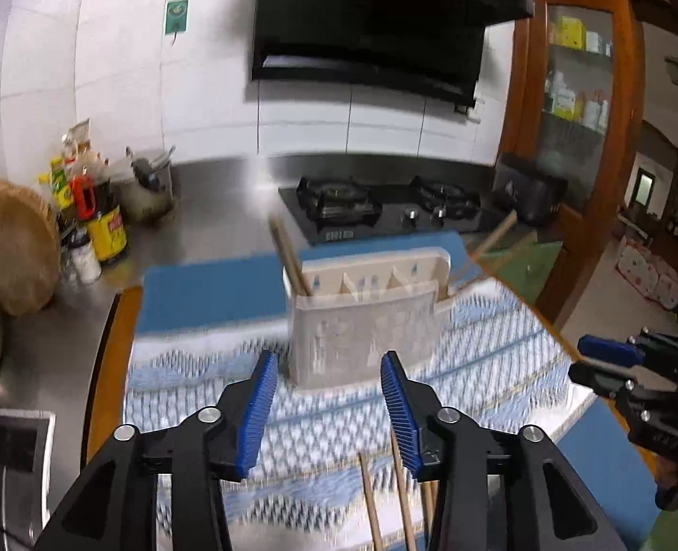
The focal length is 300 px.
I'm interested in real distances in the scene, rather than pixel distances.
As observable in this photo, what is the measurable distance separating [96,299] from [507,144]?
171.9cm

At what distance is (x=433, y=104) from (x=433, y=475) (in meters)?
1.301

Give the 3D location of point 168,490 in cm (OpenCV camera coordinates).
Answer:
(-17.1, 21.7, 20.2)

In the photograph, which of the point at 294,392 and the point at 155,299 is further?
the point at 155,299

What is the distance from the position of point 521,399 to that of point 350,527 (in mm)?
287

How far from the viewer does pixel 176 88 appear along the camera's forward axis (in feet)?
2.297

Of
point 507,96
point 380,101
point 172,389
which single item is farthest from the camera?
point 507,96

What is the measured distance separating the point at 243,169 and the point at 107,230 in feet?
1.751

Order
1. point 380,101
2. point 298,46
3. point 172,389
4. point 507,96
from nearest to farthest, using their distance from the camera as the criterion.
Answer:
point 172,389
point 298,46
point 380,101
point 507,96

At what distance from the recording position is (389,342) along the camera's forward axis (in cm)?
31.5

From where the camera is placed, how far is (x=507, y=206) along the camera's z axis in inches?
41.44

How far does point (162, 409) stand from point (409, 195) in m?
1.018

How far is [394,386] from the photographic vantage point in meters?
0.099

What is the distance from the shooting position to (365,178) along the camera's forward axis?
1.113 m

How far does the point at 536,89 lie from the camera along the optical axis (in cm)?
97.3

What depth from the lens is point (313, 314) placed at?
259mm

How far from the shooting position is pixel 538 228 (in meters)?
0.988

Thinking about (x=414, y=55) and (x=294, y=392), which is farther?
(x=414, y=55)

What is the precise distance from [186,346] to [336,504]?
284 millimetres

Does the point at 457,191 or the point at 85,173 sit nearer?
the point at 85,173

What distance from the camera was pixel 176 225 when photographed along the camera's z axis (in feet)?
2.342

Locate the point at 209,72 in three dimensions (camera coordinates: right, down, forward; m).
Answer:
(-0.404, -0.653, 0.711)

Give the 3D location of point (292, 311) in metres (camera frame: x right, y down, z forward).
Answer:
(-0.042, 0.033, 0.266)
